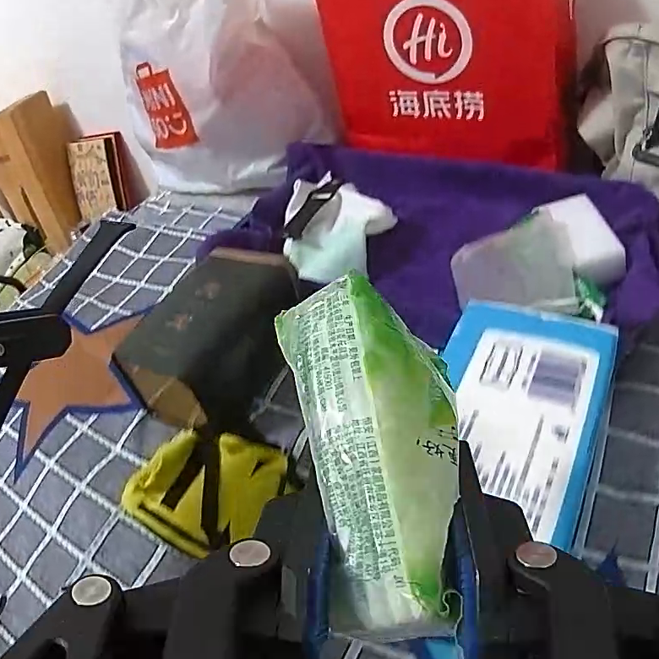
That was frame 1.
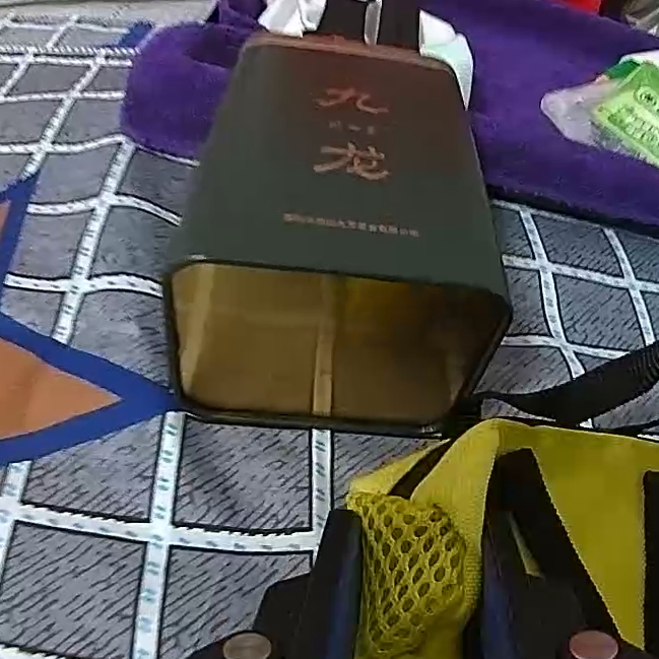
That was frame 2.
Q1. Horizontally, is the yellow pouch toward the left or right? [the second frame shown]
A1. right

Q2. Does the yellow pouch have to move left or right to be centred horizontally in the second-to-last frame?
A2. right

